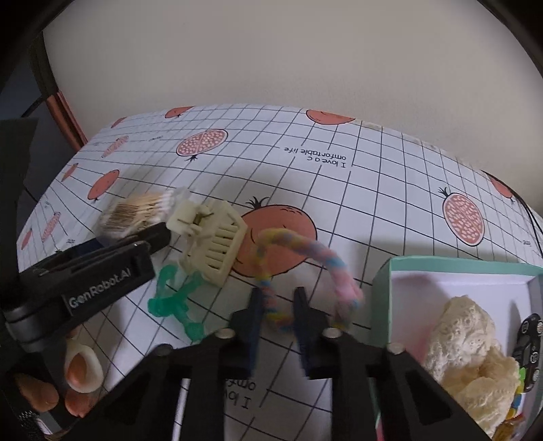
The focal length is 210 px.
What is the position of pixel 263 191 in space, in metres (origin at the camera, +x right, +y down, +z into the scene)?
(-0.010, -0.041, 0.184)

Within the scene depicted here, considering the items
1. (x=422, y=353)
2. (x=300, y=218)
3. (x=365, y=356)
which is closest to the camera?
(x=365, y=356)

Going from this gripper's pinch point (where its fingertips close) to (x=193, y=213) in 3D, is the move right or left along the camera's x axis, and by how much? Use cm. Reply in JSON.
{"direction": "left", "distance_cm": 5.5}

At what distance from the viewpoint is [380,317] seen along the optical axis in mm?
105

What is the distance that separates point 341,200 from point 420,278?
0.092m

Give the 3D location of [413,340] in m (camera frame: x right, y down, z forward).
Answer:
(0.092, 0.068, 0.103)

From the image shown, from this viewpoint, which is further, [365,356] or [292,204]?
[292,204]

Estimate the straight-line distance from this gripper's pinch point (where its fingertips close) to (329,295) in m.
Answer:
0.037

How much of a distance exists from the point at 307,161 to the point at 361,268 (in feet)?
0.397

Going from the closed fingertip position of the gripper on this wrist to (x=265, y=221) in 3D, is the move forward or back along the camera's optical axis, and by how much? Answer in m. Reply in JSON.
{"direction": "forward", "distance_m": 0.037}

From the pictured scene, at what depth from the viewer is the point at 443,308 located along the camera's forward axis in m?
0.110

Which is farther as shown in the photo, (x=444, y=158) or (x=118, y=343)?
(x=444, y=158)

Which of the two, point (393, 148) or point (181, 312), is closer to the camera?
point (181, 312)

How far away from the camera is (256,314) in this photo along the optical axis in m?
0.098

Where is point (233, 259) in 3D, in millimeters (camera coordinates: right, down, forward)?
(-29, 16, 147)

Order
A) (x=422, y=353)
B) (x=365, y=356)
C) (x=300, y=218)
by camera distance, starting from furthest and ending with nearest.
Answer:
1. (x=300, y=218)
2. (x=422, y=353)
3. (x=365, y=356)

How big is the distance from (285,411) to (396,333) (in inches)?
3.36

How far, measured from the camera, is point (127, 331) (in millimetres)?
125

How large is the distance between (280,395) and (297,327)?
2.07 inches

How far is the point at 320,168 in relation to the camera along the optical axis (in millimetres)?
195

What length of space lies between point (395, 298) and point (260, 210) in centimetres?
12.4

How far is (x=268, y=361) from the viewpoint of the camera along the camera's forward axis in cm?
11.3

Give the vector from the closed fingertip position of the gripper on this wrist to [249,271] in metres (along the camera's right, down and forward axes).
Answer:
(-0.019, -0.012, 0.018)

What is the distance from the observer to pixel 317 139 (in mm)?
222

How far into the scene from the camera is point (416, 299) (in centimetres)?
11.7

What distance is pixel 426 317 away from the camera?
0.109 m

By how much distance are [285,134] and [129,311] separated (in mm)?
249
